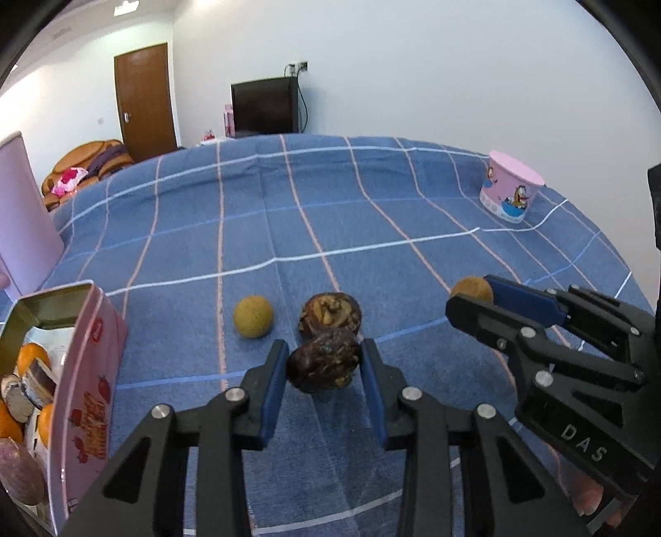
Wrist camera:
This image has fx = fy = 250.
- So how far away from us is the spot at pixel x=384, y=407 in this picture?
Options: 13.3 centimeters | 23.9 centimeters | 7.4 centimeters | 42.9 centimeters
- 7.4 centimeters
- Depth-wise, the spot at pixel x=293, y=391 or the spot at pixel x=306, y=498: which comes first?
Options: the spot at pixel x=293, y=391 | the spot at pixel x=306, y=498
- the spot at pixel x=306, y=498
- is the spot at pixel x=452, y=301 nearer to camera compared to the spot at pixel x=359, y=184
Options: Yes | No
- Yes
